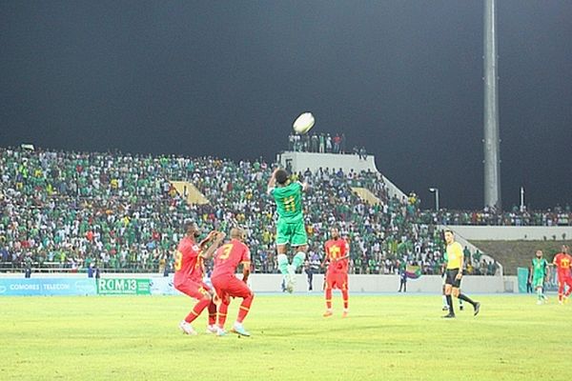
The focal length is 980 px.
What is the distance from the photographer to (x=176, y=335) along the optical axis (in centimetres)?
1898

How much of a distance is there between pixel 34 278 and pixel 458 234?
1246 inches

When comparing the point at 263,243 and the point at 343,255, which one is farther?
the point at 263,243

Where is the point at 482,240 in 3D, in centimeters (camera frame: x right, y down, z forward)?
(1383, 351, 6906)

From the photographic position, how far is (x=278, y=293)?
52.2 metres

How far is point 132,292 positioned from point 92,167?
14.7 m

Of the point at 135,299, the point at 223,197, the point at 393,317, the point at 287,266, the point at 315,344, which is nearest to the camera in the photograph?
the point at 315,344

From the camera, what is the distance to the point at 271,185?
799 inches

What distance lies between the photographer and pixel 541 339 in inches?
746

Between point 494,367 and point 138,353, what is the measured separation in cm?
542

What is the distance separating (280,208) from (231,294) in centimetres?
340

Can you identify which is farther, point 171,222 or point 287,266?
point 171,222

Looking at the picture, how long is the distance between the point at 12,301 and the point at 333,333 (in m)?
21.4

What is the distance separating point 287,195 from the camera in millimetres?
20906

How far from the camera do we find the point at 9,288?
46.6 meters

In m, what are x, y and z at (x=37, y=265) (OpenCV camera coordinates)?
(-12.48, 3.76, 49.41)

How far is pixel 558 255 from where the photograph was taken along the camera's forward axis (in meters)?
40.1

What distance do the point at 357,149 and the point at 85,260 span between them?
28.8 metres

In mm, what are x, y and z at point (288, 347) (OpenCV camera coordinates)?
(40, 2659, 16672)

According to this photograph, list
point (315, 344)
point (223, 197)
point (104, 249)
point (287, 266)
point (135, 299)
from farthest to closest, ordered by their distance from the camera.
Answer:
point (223, 197) > point (104, 249) > point (135, 299) > point (287, 266) > point (315, 344)

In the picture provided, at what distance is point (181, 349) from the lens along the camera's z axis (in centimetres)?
1605

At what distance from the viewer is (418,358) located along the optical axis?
581 inches

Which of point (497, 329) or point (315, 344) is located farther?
point (497, 329)
